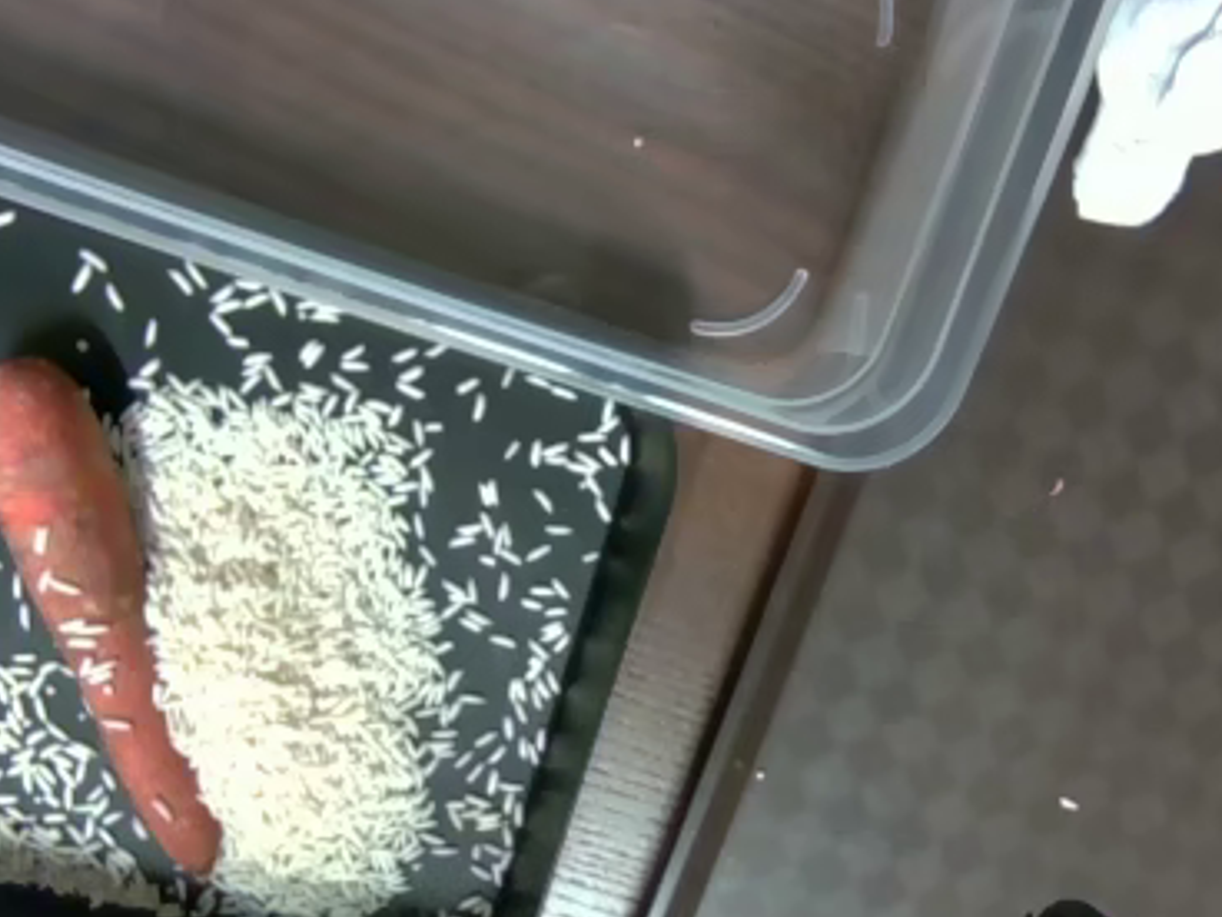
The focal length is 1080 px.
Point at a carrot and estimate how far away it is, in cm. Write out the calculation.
Location: (31, 430)
Edge pixels: (1, 365), (214, 863)
Size in pixels = √((214 − 1)² + (863 − 365)²) = 542 px
Physical size ≈ 12.7 cm
Depth = focal length × physical size ÷ size in pixels = 1080 × 12.7 ÷ 542 = 25.3 cm
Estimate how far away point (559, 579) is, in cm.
27.3
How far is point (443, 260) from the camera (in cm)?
25.5
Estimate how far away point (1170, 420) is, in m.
0.28
